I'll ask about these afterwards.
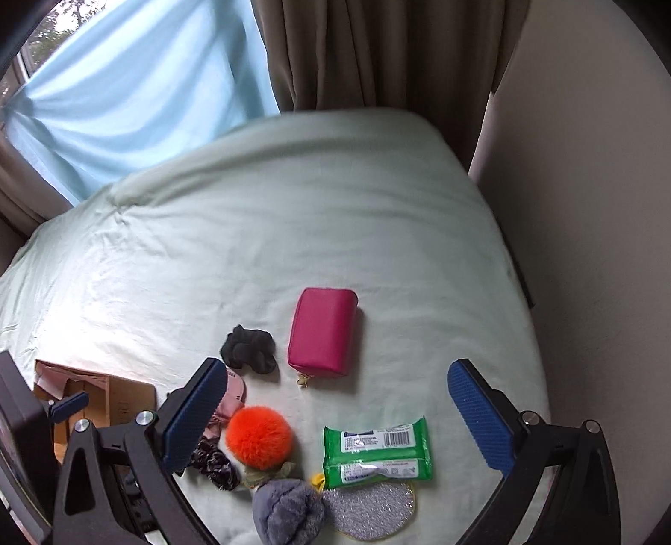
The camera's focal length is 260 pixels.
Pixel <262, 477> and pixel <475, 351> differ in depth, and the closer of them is pixel <262, 477>.
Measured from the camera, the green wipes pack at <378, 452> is 20.7 centimeters away.
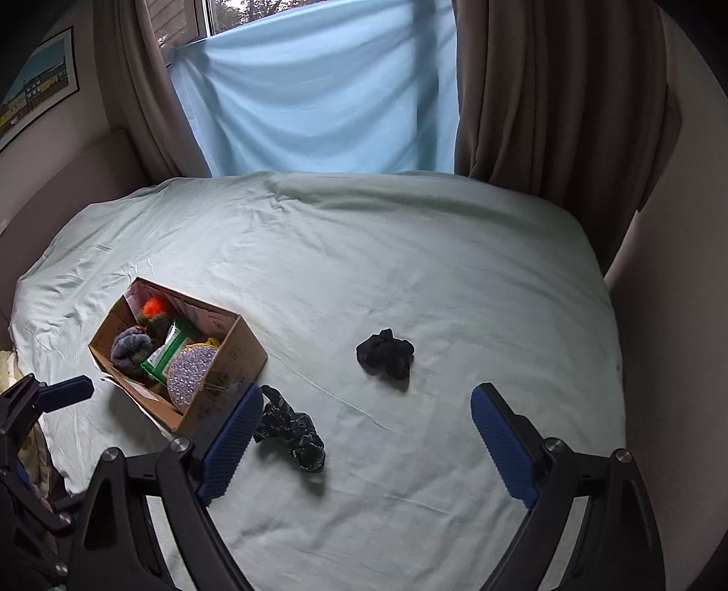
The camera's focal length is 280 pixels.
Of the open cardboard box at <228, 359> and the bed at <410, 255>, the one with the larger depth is the bed.
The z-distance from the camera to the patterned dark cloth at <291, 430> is 28.0 centimeters.
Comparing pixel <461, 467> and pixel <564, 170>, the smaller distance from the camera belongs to pixel <461, 467>.
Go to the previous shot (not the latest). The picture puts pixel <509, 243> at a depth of 54.0 centimeters.
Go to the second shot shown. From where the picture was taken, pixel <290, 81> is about 70.4 centimeters away.
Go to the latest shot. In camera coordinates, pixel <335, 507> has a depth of 25.2 centimeters.
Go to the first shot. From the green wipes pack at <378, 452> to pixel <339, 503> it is 8.2 centimeters.
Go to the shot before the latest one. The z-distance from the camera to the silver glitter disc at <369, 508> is 19.5 centimeters.
